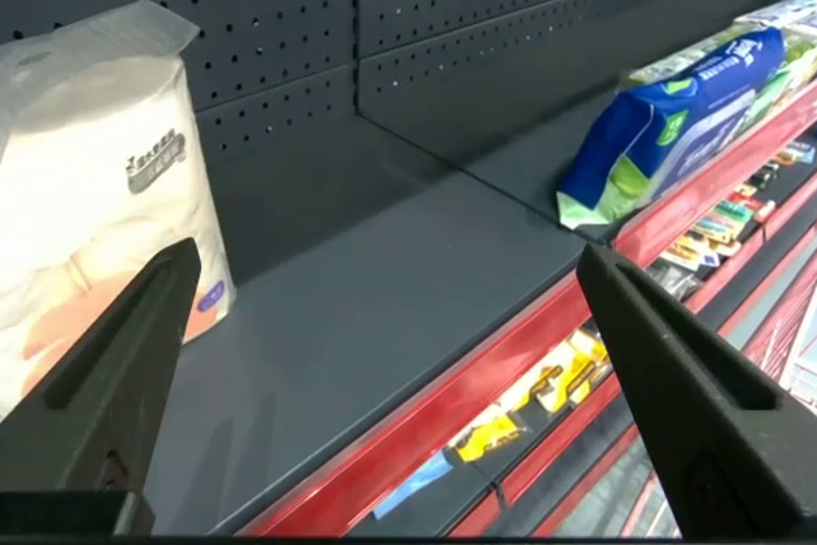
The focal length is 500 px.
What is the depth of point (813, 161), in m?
1.155
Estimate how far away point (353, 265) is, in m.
0.363
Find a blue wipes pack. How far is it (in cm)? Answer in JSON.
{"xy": [681, 129], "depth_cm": 32.6}
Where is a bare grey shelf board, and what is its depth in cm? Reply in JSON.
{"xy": [371, 258], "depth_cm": 36.8}
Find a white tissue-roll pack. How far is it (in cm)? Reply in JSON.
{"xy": [24, 227], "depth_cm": 20.7}
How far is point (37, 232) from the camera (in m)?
0.211
